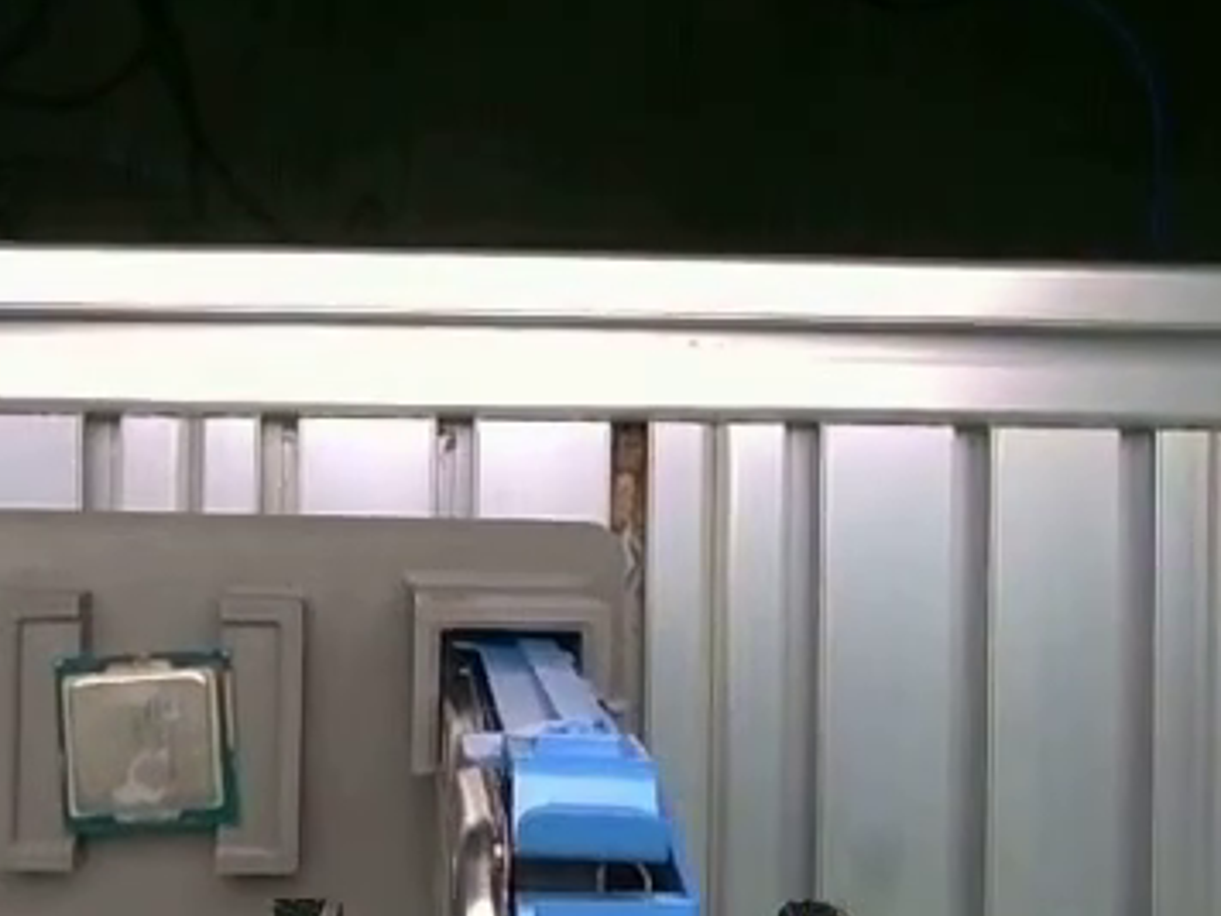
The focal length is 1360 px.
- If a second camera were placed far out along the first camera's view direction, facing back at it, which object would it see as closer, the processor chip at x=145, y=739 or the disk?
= the processor chip
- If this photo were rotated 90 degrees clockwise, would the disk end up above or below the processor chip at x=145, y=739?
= below
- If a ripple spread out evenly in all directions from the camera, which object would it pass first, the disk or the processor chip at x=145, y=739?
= the disk
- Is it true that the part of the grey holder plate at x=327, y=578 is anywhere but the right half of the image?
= yes
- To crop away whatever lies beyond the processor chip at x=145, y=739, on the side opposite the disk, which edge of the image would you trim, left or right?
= left
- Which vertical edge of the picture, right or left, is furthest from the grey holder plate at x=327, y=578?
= right
